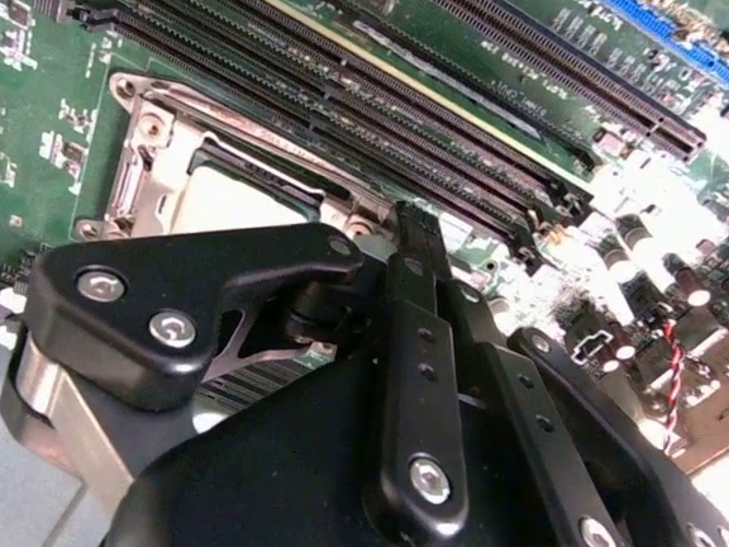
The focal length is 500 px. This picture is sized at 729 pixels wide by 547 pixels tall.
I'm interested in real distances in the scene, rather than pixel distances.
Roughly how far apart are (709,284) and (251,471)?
0.16m

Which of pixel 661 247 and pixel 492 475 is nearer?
pixel 492 475

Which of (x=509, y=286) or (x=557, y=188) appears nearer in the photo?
(x=557, y=188)

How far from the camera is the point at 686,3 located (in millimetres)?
83

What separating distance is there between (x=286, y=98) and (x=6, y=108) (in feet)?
0.30

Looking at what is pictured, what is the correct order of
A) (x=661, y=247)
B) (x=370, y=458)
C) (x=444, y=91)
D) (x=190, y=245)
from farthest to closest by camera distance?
(x=661, y=247)
(x=444, y=91)
(x=190, y=245)
(x=370, y=458)

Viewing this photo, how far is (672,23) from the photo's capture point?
107mm

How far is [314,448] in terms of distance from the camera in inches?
2.68

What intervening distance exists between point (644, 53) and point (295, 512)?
0.449 feet

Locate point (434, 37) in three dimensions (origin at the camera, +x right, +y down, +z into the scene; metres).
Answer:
(0.019, -0.063, 0.131)

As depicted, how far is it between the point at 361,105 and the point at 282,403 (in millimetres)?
94

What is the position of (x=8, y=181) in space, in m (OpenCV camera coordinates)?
(-0.121, -0.031, 0.170)

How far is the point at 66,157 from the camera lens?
16.2 centimetres

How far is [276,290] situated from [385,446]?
1.80 inches

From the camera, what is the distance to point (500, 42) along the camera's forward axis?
12.1 cm

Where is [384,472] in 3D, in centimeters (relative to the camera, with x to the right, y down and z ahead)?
(0.2, 2.5, 6.2)

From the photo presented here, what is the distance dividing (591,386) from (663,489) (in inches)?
1.05

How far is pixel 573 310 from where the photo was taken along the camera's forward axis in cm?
17.4

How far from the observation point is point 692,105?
0.438 ft

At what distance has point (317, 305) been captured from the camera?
10.9 centimetres

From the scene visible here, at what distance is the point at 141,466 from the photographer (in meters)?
0.06

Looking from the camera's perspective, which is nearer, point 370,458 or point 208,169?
point 370,458

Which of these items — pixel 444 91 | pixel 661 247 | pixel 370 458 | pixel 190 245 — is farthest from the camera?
pixel 661 247
